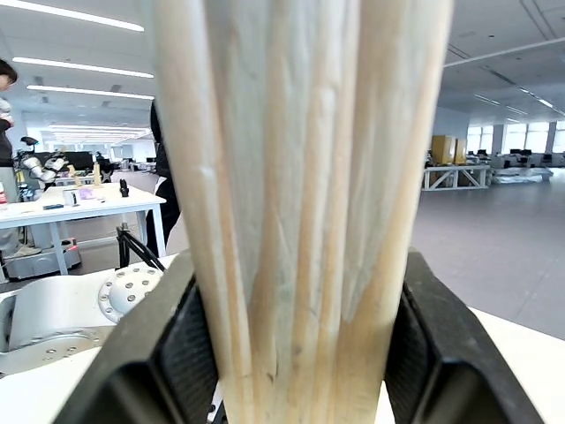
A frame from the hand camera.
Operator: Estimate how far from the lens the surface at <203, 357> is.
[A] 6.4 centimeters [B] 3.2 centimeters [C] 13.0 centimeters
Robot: A
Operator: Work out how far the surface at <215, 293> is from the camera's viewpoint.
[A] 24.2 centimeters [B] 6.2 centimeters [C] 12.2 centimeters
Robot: B
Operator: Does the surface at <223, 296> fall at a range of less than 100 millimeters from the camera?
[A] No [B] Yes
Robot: B
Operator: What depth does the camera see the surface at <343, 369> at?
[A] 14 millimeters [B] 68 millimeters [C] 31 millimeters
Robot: B
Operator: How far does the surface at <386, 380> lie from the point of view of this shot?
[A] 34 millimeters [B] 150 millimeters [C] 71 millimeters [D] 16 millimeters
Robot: C
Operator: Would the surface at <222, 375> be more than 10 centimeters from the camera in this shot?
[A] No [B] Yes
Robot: A
